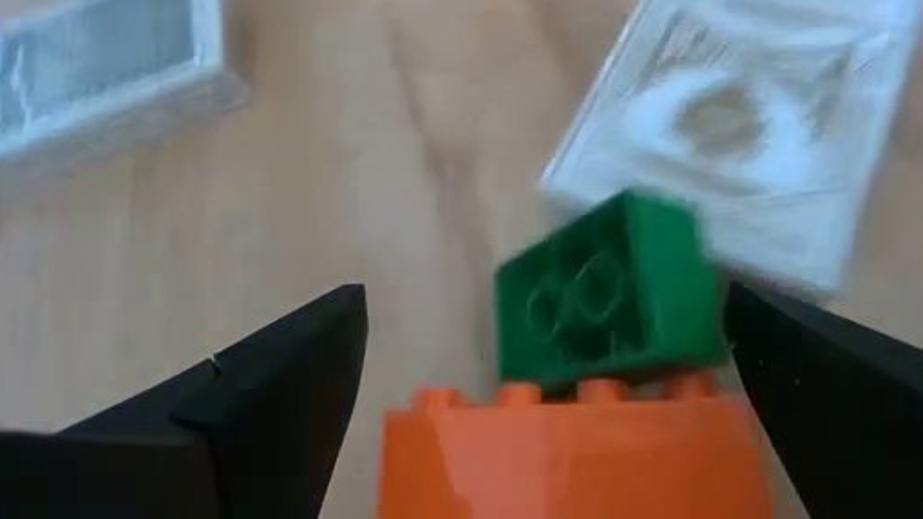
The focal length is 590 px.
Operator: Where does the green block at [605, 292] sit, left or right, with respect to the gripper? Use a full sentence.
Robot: The side of the gripper that the green block at [605, 292] is on is the right.
